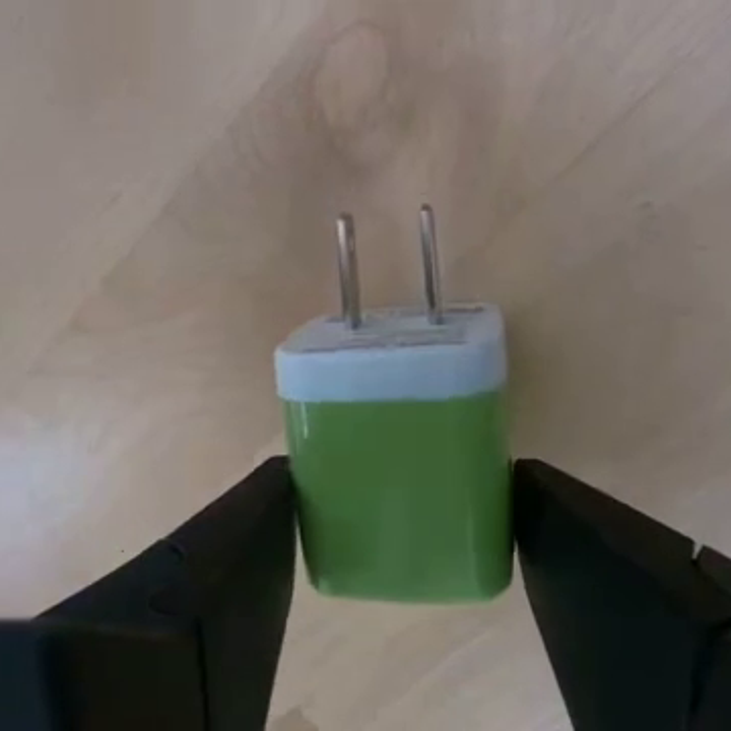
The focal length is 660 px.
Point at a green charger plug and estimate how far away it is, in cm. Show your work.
Location: (399, 435)
Edges: (284, 409), (501, 402)
Size in pixels = √((501 − 284)² + (409 − 402)²) = 217 px
Real size ≈ 3.1 cm
Depth = focal length × real size / size in pixels = 660 × 3.1 / 217 = 9.4 cm
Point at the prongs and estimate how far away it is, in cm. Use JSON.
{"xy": [433, 267], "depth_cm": 10.8}
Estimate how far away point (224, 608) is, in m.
0.065
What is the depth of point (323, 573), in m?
0.100
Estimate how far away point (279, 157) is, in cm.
11.4
